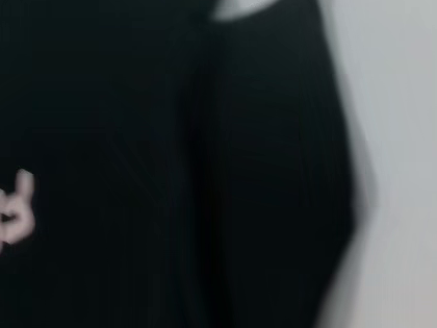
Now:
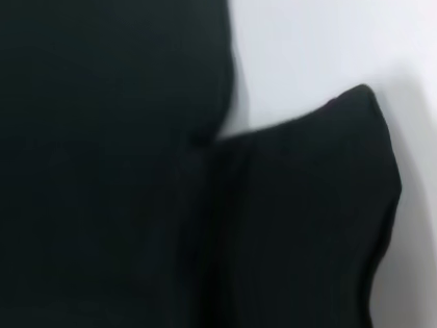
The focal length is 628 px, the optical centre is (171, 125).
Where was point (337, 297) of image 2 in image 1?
[298, 110]
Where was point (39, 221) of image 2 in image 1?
[81, 117]
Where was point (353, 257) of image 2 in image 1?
[309, 77]
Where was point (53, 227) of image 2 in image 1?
[92, 119]
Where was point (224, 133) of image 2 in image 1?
[215, 14]
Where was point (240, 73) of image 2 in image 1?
out of view
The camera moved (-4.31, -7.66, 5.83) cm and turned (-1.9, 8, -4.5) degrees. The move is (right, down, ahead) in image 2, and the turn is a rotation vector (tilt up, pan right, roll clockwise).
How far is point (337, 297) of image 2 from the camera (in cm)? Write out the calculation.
In image 1: (298, 110)
Lens distortion: small
With the camera's turn undone = (298, 110) rotated by (1.9, -8, 4.5) degrees = (210, 96)
Parallax in y = 96 − 297 = -201 px
Pixels from centre = 96 − 125 = -29 px
Depth = (focal length × move down − pixels from centre × move ahead) / parallax = (628 × (-7.66) − (-29) × 5.83) / (-201) = (-4810.48 − (-169.07)) / (-201) = -4641.41 / (-201) = 23.1 cm
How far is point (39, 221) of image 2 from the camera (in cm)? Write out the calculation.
In image 1: (81, 117)
Lens distortion: small
With the camera's turn undone = (81, 117) rotated by (1.9, -8, 4.5) degrees = (-9, 85)
Parallax in y = 85 − 221 = -136 px
Pixels from centre = 85 − 125 = -40 px
Depth = (focal length × move down − pixels from centre × move ahead) / parallax = (628 × (-7.66) − (-40) × 5.83) / (-136) = (-4810.48 − (-233.2)) / (-136) = -4577.28 / (-136) = 33.7 cm
